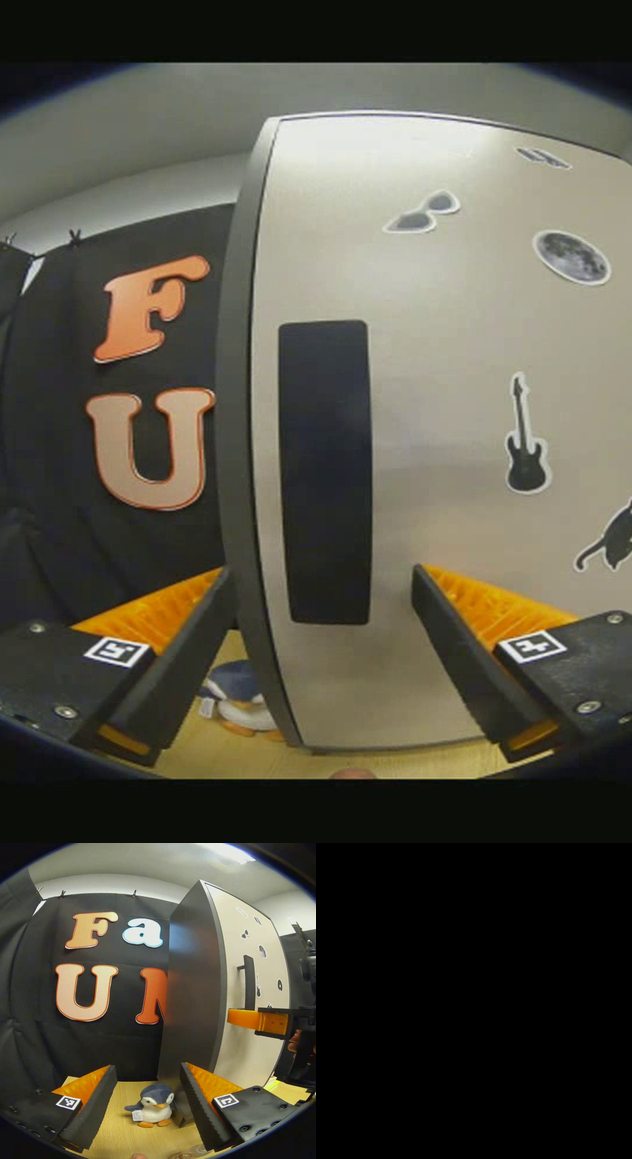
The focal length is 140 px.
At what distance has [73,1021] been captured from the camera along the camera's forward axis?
58.3 cm

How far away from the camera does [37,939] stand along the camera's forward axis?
0.50 meters

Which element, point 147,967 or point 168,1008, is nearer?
point 168,1008

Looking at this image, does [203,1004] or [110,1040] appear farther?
[110,1040]

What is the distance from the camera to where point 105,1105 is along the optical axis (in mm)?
83

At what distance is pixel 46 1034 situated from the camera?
0.55 m

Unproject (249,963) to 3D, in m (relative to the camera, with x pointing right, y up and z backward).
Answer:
(0.189, 0.087, -0.235)

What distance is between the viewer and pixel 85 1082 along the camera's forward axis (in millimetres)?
90

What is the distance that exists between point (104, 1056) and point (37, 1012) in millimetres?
458

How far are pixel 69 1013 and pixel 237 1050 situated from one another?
686mm

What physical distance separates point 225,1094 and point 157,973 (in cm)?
65.1

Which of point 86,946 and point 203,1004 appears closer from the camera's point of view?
point 203,1004

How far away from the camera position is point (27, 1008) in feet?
1.64

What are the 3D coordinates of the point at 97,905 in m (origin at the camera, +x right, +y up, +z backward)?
(-0.371, 0.713, -0.650)

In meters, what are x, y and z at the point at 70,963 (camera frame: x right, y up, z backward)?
(-0.433, 0.215, -0.581)

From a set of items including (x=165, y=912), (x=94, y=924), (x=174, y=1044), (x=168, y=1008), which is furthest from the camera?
(x=165, y=912)

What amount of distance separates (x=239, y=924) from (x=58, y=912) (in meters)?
0.98

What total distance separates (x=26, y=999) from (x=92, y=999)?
0.39m

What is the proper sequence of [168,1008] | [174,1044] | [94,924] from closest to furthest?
[174,1044], [168,1008], [94,924]

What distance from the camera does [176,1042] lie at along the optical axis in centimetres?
43.2

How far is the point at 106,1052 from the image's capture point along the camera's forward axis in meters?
0.62

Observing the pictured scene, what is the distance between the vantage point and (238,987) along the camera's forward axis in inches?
10.39

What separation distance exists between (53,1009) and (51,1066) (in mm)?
416
